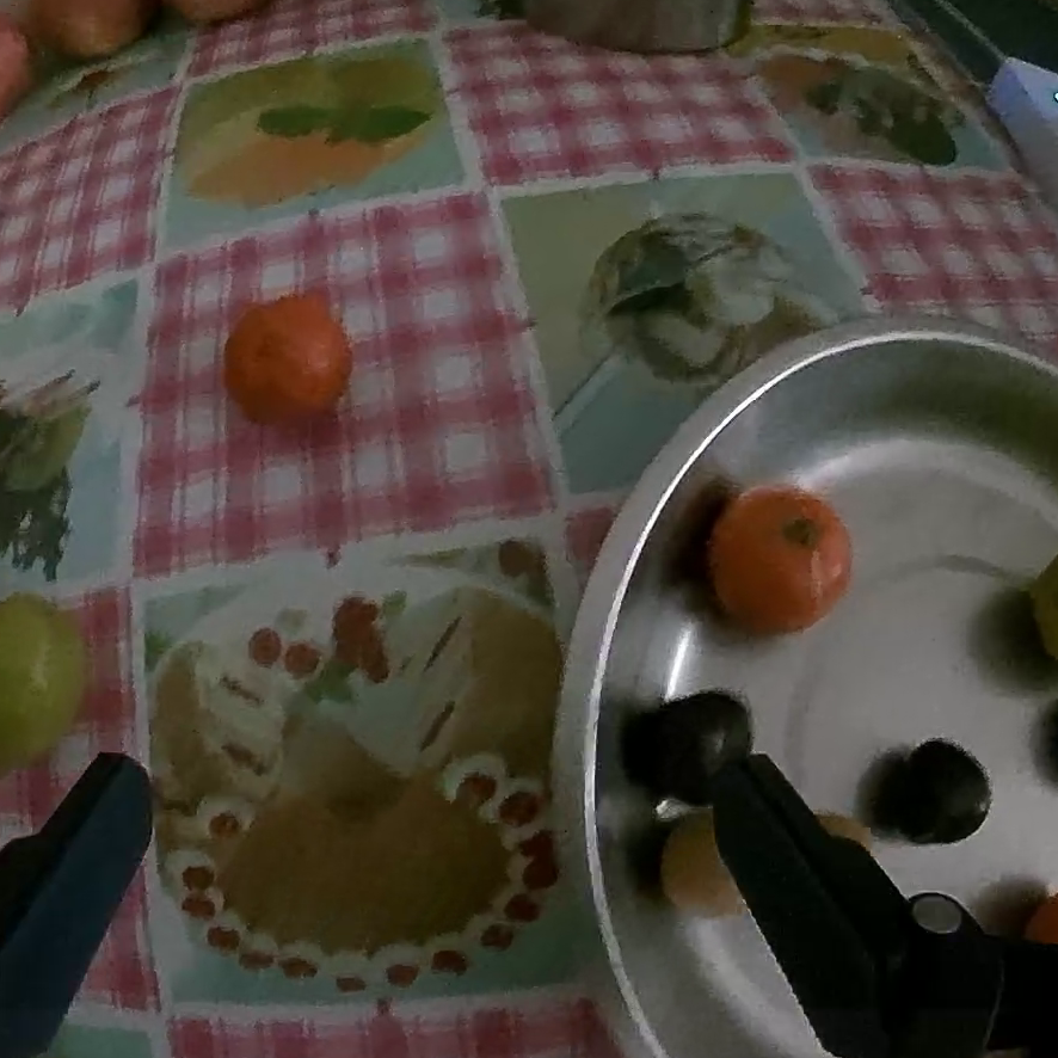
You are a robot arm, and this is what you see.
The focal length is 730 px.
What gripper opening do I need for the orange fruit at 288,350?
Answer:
around 0.035m
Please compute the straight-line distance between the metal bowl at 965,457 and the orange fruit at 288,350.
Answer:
around 0.200m
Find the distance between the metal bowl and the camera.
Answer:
around 0.175m
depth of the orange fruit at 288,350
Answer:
around 0.186m
